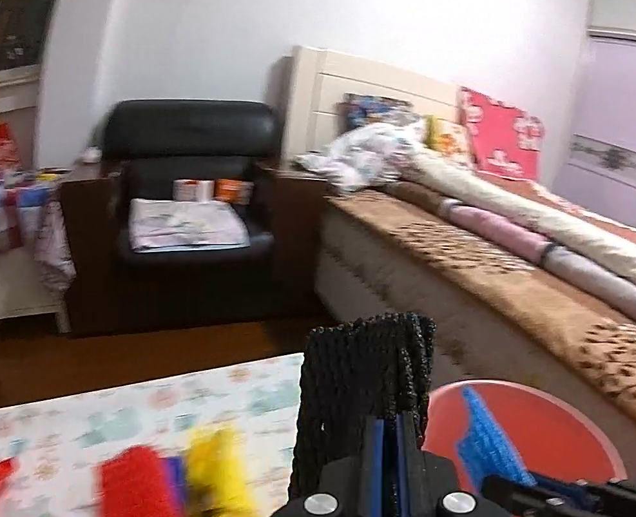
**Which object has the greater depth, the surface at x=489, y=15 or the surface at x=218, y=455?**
the surface at x=489, y=15

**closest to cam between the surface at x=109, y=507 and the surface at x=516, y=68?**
the surface at x=109, y=507

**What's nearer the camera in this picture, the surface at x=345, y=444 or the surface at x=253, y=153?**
the surface at x=345, y=444

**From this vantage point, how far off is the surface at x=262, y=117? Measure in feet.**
5.8 ft

